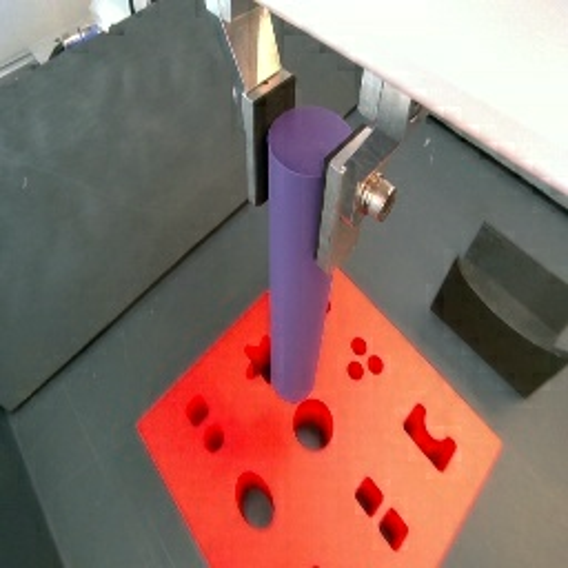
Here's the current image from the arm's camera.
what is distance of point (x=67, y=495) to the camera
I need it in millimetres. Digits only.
330

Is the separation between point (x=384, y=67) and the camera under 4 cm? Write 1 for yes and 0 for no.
0

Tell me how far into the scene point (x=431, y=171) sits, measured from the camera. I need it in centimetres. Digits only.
50.7

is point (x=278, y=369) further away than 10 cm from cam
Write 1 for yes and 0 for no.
1

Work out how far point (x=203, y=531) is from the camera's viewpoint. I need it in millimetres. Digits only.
273

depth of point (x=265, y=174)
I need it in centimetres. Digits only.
15.5

